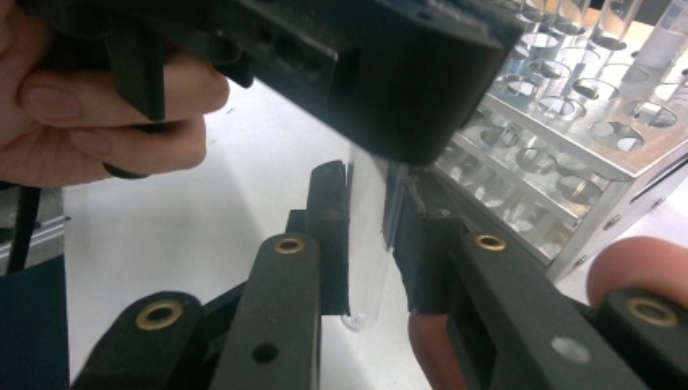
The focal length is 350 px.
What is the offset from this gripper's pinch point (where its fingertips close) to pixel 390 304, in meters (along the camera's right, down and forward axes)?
(0.014, 0.047, 0.058)

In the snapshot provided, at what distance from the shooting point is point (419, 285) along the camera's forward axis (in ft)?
0.27

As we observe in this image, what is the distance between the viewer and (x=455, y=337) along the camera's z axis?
75mm

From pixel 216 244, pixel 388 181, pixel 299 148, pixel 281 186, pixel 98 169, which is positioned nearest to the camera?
pixel 388 181

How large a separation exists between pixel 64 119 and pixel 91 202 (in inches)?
5.48

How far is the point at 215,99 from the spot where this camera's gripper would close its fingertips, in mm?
75

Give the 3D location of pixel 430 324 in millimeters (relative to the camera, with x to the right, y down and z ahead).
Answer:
(21, 31, 84)

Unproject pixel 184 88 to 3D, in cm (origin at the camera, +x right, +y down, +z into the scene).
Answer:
(-5.6, -3.7, 12.3)

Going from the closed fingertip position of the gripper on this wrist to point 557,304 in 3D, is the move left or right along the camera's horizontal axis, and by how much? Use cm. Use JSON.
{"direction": "right", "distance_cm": 2.5}

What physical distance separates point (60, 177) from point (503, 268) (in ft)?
0.56

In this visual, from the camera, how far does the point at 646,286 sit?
2.42 inches

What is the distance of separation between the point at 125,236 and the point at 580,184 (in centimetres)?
23.5

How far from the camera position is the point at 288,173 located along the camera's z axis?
0.24 metres

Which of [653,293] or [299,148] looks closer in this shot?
[653,293]

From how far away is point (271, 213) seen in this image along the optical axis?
0.21m

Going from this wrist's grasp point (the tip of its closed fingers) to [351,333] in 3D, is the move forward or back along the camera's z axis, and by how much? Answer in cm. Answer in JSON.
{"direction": "forward", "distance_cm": 5.0}

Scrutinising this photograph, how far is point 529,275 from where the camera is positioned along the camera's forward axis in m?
0.06

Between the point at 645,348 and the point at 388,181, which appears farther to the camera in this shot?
the point at 388,181

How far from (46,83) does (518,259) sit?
0.14 meters

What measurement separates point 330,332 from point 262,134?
0.533 ft

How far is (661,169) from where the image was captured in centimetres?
13.7

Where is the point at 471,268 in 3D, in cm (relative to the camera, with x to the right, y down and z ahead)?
(2.5, 1.4, 6.8)

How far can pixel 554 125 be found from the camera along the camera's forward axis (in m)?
0.14

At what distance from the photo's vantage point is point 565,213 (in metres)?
0.15

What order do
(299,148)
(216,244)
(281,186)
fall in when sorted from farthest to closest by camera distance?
1. (299,148)
2. (281,186)
3. (216,244)

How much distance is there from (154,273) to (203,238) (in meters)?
0.03

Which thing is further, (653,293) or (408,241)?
(408,241)
